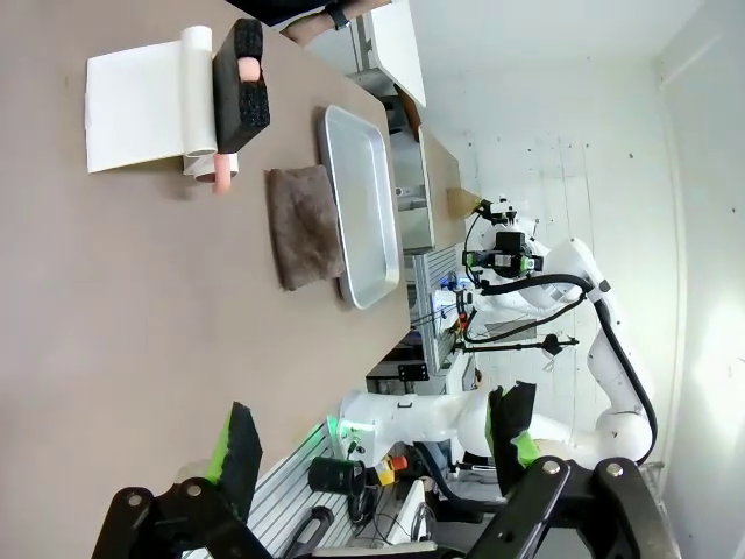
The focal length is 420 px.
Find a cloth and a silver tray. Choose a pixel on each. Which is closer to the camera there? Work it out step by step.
Cloth: pixel (304, 220), depth ~ 57.2 cm
Silver tray: pixel (353, 146), depth ~ 82.0 cm
Compare the depths: 57.2 < 82.0
Answer: cloth
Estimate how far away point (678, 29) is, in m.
2.390
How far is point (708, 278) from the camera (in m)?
2.864
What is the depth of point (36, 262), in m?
0.229
